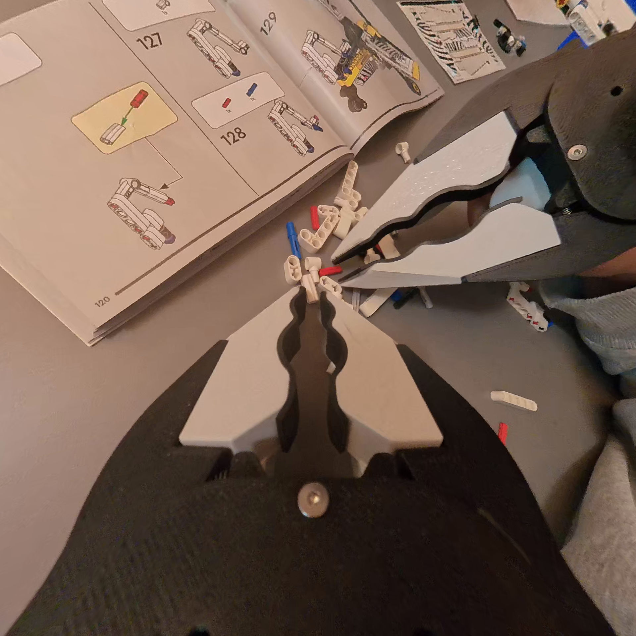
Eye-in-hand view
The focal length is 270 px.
[request] how much further is the spot at (355, 342) than the spot at (529, 592) from the cam
Roughly is fine. Spell it out.
[reply] six centimetres
[request] how much further is the spot at (393, 16) than the spot at (193, 498) from the cam
Roughly is fine. Spell it out.
[reply] twenty-two centimetres
[request] how much further is the spot at (306, 69) than the spot at (163, 258) from the cam
Roughly is fine. Spell it out.
[reply] six centimetres
[request] Looking at this photo, what's the depth of the spot at (293, 461)? Roughly is fine. Spell it out.
[reply] thirteen centimetres
